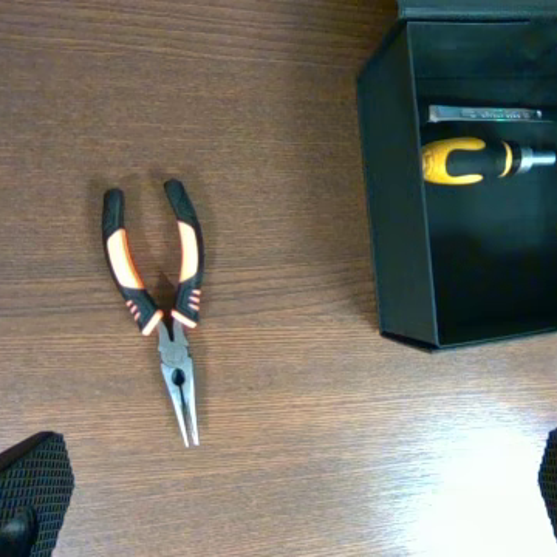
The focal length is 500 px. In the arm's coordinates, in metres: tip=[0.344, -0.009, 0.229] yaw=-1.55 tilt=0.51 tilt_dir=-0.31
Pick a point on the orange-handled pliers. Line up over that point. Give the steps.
Orange-handled pliers: at (150, 319)
Spot straight below the gripper: (241, 338)
Gap right in the picture ≈ -0.055 m
Gap up in the picture ≈ 0.013 m
Picture right, in the arm's axes = (cos(yaw), sin(yaw)) = (cos(-1.55), sin(-1.55)) = (0.021, -1.000)
Picture up, in the arm's axes = (-sin(yaw), cos(yaw)) = (1.000, 0.021)
Move = gap right * picture right + gap up * picture up = -0.055 * (0.021, -1.000) + 0.013 * (1.000, 0.021) = (0.012, 0.055) m
Goal = tip + move = (0.344, -0.009) + (0.012, 0.055) = (0.356, 0.046) m
Distance to move = sqrt(0.012^2 + 0.055^2) = 0.056 m
Lined up before moving (within 0.02 m)? 0.056 >= 0.02, so no
